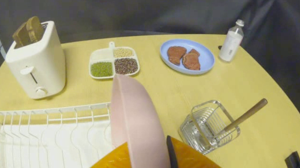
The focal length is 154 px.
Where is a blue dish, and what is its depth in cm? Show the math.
Position in the image: (206, 59)
Edges: (160, 47), (213, 65)
Size in the image = √((213 - 160)² + (65 - 47)²) = 56 px
Actual size ≈ 21.5 cm
Distance from the camera = focal length × actual size / size in the image = 154 × 21.5 / 56 = 59.1 cm
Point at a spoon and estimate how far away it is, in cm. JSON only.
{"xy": [244, 116], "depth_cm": 24.0}
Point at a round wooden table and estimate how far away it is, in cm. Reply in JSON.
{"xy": [180, 102], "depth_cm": 40.9}
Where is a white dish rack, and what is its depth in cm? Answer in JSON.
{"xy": [39, 144], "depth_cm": 24.6}
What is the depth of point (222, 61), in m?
0.59
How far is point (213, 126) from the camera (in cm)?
35.8
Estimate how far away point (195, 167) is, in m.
0.08
